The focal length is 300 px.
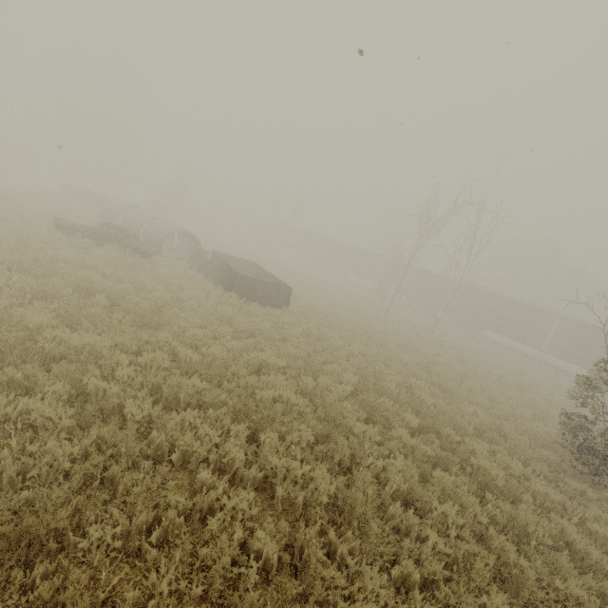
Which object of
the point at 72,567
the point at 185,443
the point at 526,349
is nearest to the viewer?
the point at 72,567

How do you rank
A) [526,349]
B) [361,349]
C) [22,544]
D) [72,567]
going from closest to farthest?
[22,544]
[72,567]
[361,349]
[526,349]

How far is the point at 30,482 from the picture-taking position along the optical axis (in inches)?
138

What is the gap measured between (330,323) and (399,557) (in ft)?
35.4

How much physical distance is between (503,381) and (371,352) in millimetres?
8262

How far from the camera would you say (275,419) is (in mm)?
5859

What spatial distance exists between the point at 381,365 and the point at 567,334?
95.7 ft

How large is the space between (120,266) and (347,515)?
12351mm

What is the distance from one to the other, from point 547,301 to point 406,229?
82.7 feet

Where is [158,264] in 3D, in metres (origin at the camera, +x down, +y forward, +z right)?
(-1.90, 14.65, -7.03)

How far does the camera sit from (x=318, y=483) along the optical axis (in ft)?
15.1

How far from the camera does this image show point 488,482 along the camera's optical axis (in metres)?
6.45

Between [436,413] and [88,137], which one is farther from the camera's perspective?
[88,137]

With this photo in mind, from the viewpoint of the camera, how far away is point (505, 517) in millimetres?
5734

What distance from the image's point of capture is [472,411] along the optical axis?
9.89m

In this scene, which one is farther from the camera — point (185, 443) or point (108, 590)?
point (185, 443)

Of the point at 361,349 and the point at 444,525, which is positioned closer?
the point at 444,525

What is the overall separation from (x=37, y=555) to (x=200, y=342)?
557 centimetres

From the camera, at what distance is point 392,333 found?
17922 mm

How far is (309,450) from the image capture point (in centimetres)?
552

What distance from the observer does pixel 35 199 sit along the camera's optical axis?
20.2 m
